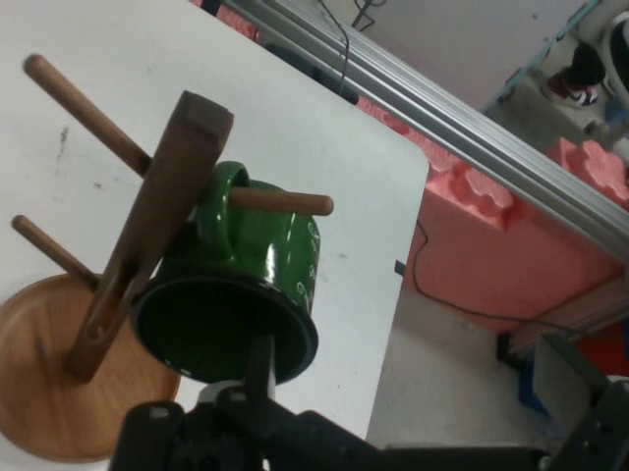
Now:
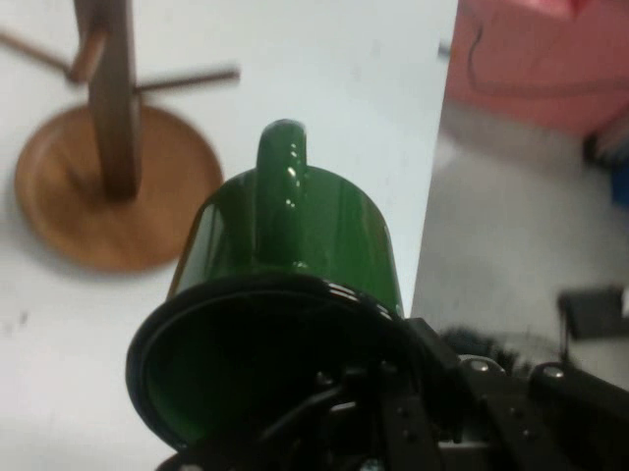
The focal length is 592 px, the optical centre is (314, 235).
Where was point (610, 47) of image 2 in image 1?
[530, 265]
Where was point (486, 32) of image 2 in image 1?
[425, 231]
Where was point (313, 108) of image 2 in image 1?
hidden
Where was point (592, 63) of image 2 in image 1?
[512, 274]
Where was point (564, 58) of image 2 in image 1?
[489, 265]
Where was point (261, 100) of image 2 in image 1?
hidden
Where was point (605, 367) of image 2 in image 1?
out of view
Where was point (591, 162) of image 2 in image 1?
[502, 358]
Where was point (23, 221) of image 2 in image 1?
out of view
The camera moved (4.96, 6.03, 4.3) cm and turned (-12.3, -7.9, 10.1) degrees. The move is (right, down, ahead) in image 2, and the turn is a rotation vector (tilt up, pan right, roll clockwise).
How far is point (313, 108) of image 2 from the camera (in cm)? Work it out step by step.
Match in image 1: hidden, so can't triangulate
Depth ≈ 54.2 cm
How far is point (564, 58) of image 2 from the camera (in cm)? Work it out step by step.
Match in image 1: (489, 265)
Lens distortion: small
Corrected for the turn = (489, 265) rotated by (12.3, 7.9, -10.1) degrees = (577, 94)
Shift in y = 94 − 58 = 36 px
Pixels from centre = 94 − 235 = -141 px
Depth = (focal length × move down − pixels from centre × move ahead) / shift = (592 × 6.03 − (-141) × 4.3) / 36 = (3569.76 − (-606.3)) / 36 = 4176.06 / 36 = 116.0 cm
